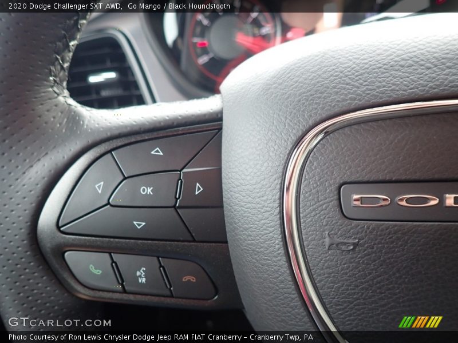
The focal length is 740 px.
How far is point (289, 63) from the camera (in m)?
0.28
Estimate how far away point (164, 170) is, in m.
0.30
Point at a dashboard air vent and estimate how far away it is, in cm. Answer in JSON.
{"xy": [103, 75], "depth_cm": 63.7}
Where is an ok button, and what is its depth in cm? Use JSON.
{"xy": [147, 191], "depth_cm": 29.7}
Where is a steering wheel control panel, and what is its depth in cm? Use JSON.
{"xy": [143, 222], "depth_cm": 29.7}
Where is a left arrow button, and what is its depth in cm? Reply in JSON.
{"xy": [92, 189], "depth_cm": 30.1}
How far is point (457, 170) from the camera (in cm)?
26.3
